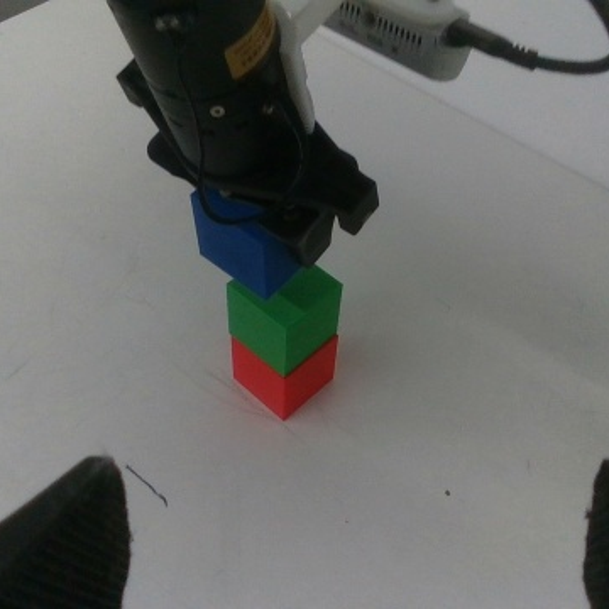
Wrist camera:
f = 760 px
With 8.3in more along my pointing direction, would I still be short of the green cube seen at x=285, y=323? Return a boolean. True
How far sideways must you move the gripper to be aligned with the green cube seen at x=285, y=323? 29mm to the left, more or less.
